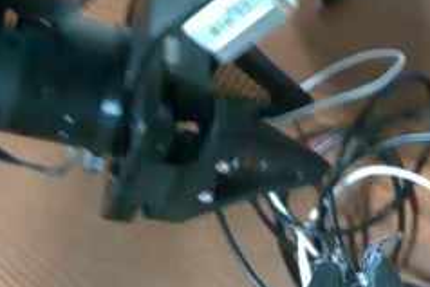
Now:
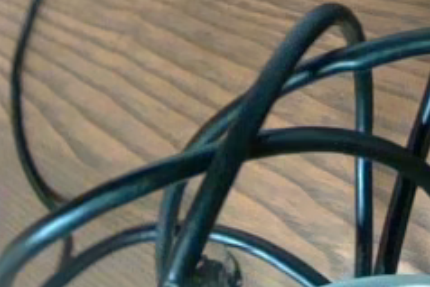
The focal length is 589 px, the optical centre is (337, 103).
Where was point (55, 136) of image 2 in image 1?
hidden
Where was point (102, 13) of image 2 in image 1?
hidden
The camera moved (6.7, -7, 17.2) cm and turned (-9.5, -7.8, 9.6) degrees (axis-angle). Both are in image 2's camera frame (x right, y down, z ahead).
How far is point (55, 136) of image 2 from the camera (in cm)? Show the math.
Same point in image 1: hidden, so can't triangulate
Depth by eye ≈ 32.0 cm
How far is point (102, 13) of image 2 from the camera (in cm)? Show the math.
Same point in image 1: hidden, so can't triangulate
Depth by eye ≈ 31.4 cm
